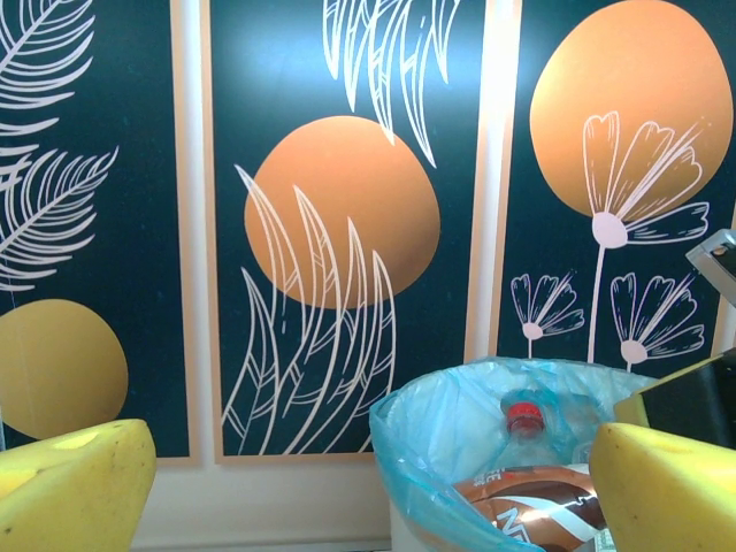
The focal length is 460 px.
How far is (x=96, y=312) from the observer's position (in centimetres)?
53.3

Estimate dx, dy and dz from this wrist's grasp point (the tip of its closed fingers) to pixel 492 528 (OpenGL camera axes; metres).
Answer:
(0.056, -0.078, -0.109)

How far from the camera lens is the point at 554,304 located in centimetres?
58.7

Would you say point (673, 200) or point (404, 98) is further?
point (673, 200)

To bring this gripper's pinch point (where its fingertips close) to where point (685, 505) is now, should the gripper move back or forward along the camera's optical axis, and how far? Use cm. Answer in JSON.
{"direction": "back", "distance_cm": 2.6}

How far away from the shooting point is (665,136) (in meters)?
0.561

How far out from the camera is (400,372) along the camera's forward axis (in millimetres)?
582

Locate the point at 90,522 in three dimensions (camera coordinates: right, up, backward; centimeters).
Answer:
(-4.6, -4.0, -7.4)

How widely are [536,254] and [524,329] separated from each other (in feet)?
0.321

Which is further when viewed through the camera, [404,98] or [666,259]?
[666,259]

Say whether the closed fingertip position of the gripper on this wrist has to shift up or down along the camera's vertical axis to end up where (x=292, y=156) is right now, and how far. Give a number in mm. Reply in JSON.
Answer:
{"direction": "up", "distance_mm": 174}

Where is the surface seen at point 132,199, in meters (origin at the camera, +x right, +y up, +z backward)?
(-0.266, 0.090, -0.516)

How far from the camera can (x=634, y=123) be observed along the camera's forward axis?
1.820 ft

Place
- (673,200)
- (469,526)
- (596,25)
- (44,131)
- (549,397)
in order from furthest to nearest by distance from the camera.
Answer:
(673,200) > (596,25) > (44,131) > (549,397) > (469,526)

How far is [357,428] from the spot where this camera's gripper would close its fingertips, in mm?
522

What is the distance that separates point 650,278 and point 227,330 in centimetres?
54.8

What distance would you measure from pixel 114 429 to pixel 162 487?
1.936ft

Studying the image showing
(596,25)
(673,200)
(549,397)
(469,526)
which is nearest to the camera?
(469,526)

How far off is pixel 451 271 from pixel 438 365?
122mm

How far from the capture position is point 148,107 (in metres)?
0.500

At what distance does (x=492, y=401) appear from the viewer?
40.8 cm

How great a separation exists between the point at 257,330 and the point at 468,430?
28.2cm

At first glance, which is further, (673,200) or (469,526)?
(673,200)

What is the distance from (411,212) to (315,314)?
6.69 inches

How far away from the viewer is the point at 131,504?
0.086m

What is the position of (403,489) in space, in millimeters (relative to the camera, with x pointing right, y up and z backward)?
(19, -109, -234)

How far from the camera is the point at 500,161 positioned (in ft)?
1.797
